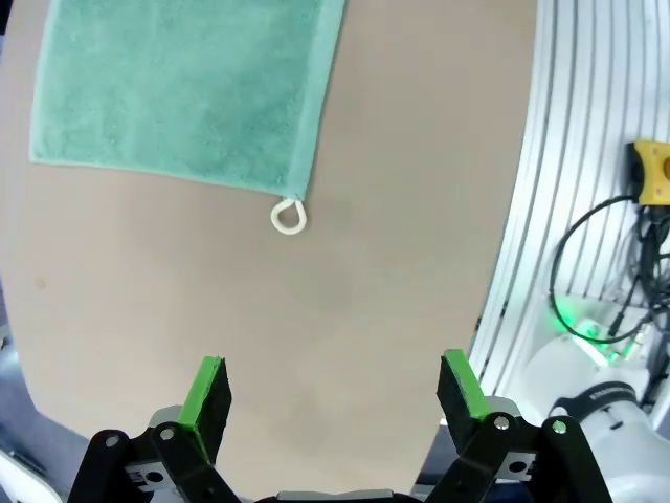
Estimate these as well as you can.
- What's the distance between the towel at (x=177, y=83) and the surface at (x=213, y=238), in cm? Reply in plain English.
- The surface at (x=213, y=238) lies at a distance from the towel at (x=177, y=83) of about 14 centimetres.
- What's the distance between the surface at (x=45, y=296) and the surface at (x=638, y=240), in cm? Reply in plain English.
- The surface at (x=638, y=240) lies at a distance from the surface at (x=45, y=296) of about 79 centimetres.
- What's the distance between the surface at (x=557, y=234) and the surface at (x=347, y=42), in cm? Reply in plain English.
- The surface at (x=347, y=42) lies at a distance from the surface at (x=557, y=234) of about 35 centimetres.
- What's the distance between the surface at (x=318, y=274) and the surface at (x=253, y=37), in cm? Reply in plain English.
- The surface at (x=253, y=37) lies at a distance from the surface at (x=318, y=274) of about 21 centimetres.
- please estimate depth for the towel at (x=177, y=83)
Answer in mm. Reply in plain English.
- Relative to the camera, the towel at (x=177, y=83) sits at a depth of 291 millimetres.
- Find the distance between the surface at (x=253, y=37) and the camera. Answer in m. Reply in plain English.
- From the viewpoint of this photo, the surface at (x=253, y=37) is 0.27 metres away.
